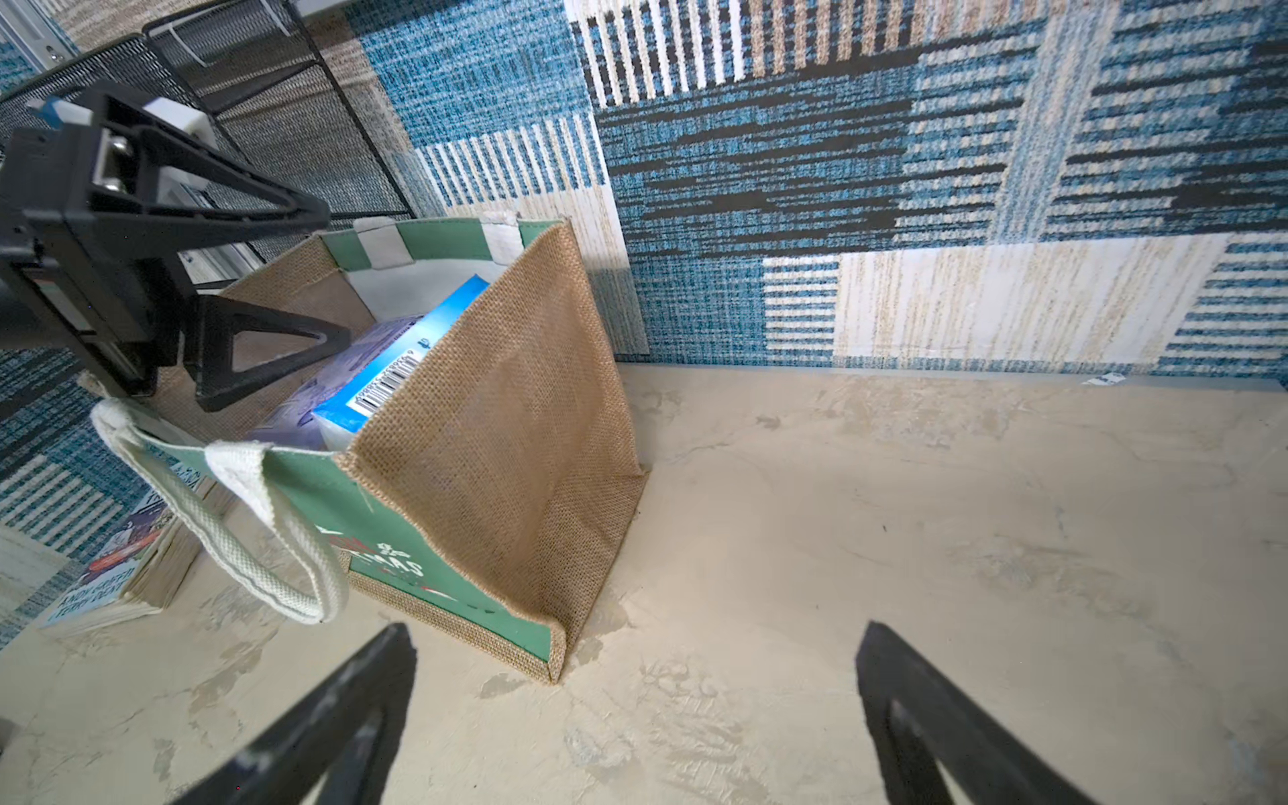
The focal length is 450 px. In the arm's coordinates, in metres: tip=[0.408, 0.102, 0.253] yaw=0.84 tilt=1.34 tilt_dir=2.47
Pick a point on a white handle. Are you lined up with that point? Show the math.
White handle: pixel (235, 459)
Where the gripper would land if it went straight down: below the picture
Error right in the picture: about -0.174 m
Error up in the picture: about 0.086 m
Picture right, in the arm's axes = (cos(yaw), sin(yaw)) = (cos(0.84), sin(0.84)) = (0.667, 0.745)
Picture up, in the arm's axes = (-sin(yaw), cos(yaw)) = (-0.745, 0.667)
Move = error right * picture right + error up * picture up = -0.174 * (0.667, 0.745) + 0.086 * (-0.745, 0.667) = (-0.180, -0.072) m
New position = tip + move = (0.408, 0.102) + (-0.180, -0.072) = (0.228, 0.030) m
Length of the move = sqrt((-0.180)^2 + (-0.072)^2) = 0.194 m
Lined up (within 0.02 m)? 0.194 >= 0.02, so no
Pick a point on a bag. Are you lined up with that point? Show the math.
Bag: pixel (476, 498)
Where the gripper would land if it went straight down: below the picture
Error right in the picture: about -0.107 m
Error up in the picture: about 0.112 m
Picture right, in the arm's axes = (cos(yaw), sin(yaw)) = (cos(0.84), sin(0.84)) = (0.667, 0.745)
Picture up, in the arm's axes = (-sin(yaw), cos(yaw)) = (-0.745, 0.667)
Move = error right * picture right + error up * picture up = -0.107 * (0.667, 0.745) + 0.112 * (-0.745, 0.667) = (-0.155, -0.005) m
New position = tip + move = (0.408, 0.102) + (-0.155, -0.005) = (0.253, 0.097) m
Length of the move = sqrt((-0.155)^2 + (-0.005)^2) = 0.155 m
Lined up (within 0.02 m)? 0.155 >= 0.02, so no
